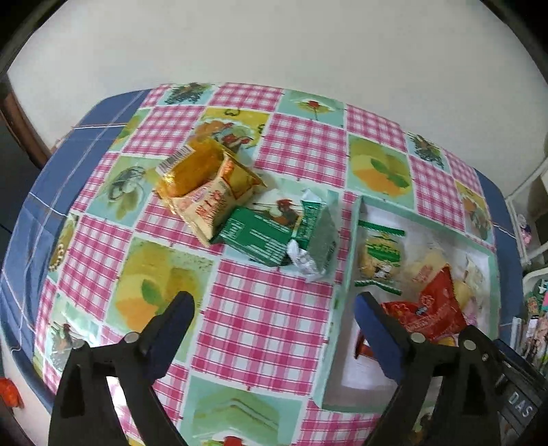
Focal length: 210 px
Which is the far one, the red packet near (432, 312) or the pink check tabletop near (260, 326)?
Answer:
The pink check tabletop.
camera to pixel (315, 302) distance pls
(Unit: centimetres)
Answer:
20.5cm from the camera.
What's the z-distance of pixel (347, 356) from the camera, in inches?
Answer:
Depth: 7.0in.
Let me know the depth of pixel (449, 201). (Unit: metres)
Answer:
The depth is 0.267m.
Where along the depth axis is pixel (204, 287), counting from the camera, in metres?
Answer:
I'd estimate 0.204m.
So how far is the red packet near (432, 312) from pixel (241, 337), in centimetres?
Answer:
Looks like 17.7cm.
